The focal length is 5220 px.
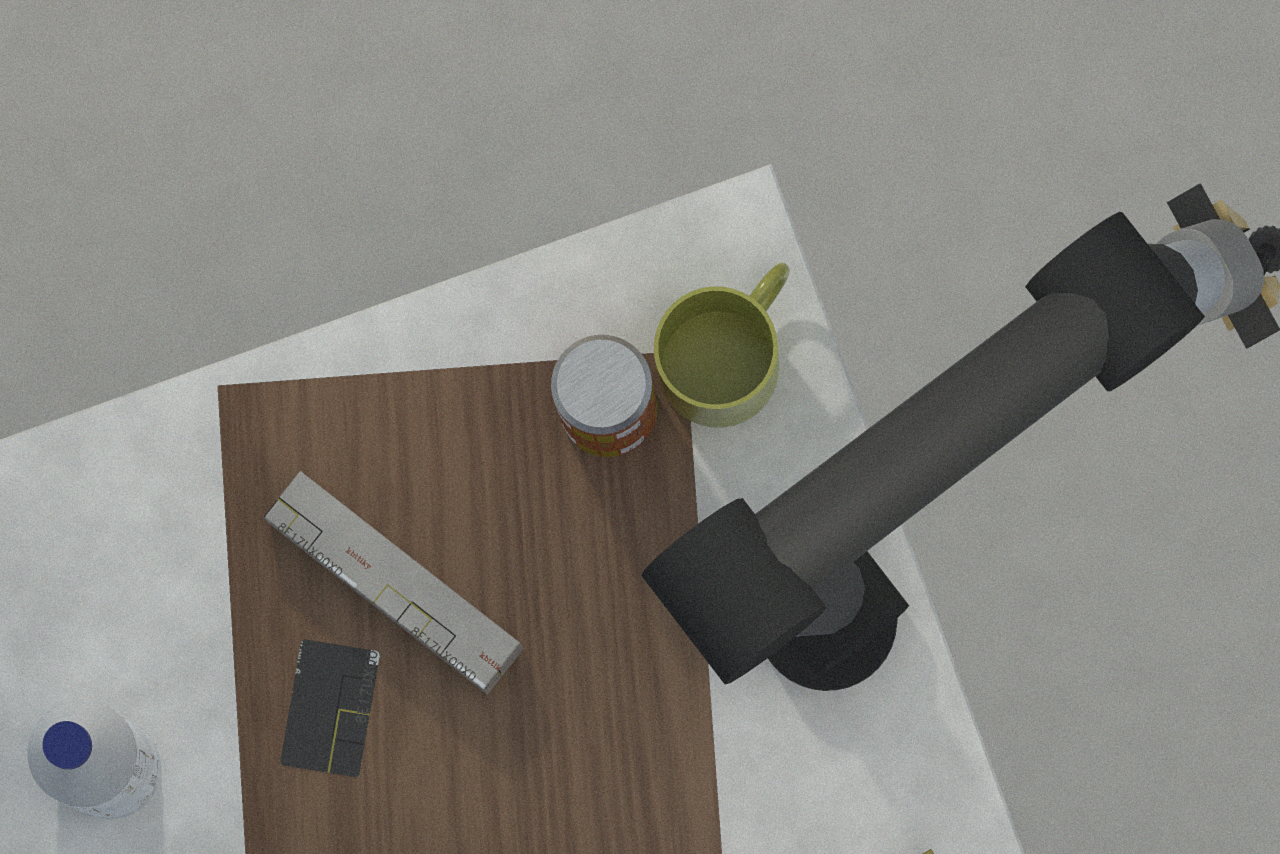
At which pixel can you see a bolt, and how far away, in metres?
(1267, 247), 3.294 metres

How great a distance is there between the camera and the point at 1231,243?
10.438 feet

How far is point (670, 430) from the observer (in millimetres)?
3529

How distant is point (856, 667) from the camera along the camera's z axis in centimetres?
346.8

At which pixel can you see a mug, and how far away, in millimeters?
(720, 352), 3531 millimeters

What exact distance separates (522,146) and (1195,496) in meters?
0.628

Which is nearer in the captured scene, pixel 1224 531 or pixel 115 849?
pixel 115 849

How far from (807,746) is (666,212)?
14.79 inches

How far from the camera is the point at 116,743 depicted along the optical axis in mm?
3351

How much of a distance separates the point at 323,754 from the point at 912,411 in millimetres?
690

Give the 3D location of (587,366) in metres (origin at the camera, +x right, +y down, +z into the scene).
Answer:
(-0.034, -0.040, 3.414)

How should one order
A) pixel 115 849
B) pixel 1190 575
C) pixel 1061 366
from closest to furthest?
pixel 1061 366, pixel 115 849, pixel 1190 575

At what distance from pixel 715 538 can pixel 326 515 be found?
24.88 inches

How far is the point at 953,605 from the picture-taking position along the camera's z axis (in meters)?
4.278

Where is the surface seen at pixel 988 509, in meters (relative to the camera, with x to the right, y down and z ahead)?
(0.286, 0.068, 4.288)

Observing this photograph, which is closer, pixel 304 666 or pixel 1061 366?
pixel 1061 366

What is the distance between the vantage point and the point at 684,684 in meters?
3.505

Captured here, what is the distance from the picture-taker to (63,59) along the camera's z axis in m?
4.366

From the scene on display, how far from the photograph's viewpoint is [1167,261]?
3.065 metres
